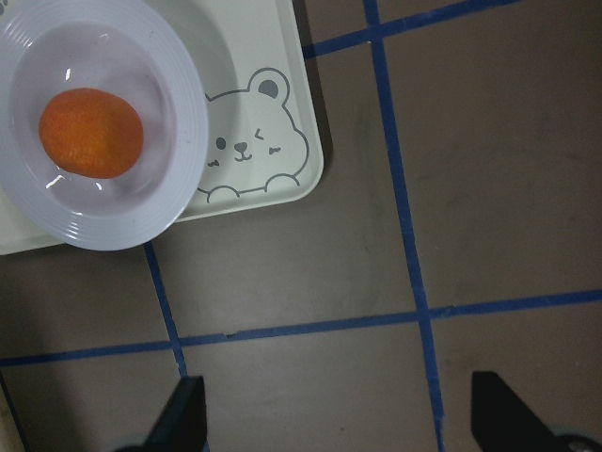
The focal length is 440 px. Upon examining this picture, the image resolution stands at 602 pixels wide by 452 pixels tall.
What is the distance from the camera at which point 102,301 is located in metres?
0.45

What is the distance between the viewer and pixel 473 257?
361mm

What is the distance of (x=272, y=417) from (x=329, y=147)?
10.69 inches

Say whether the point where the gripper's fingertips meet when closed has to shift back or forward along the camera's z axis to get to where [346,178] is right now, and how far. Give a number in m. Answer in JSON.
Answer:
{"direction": "forward", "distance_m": 0.208}

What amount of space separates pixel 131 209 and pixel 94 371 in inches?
7.98

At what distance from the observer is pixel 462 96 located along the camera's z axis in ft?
1.10

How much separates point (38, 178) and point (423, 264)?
369mm

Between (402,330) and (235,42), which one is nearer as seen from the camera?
(235,42)

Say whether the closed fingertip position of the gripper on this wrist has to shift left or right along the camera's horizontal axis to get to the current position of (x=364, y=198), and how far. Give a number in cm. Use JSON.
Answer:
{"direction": "right", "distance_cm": 4.0}

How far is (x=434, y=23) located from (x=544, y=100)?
100 millimetres

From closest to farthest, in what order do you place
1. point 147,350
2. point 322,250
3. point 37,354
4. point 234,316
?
point 322,250 < point 234,316 < point 147,350 < point 37,354

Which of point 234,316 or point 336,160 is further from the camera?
point 234,316

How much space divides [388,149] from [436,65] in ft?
0.23

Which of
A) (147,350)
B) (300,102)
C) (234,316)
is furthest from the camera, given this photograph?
(147,350)

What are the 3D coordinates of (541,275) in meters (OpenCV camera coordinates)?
(0.193, 0.040, 0.353)

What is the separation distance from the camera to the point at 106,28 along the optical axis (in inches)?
13.76

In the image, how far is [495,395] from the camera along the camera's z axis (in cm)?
12.7

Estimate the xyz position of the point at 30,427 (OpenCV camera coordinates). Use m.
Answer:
(-0.321, 0.238, 0.512)

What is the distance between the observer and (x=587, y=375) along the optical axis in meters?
0.36

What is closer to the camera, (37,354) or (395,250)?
(395,250)

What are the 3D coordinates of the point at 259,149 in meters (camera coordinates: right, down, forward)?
(-0.038, -0.066, 0.376)

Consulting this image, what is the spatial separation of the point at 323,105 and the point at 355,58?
0.04 m

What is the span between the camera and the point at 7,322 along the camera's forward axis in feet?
1.59

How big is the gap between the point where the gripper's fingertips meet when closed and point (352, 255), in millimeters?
227

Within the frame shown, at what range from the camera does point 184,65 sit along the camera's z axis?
1.109 feet

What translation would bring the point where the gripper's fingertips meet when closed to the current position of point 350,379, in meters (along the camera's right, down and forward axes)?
(0.033, 0.087, 0.251)

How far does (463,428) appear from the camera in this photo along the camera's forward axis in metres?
0.40
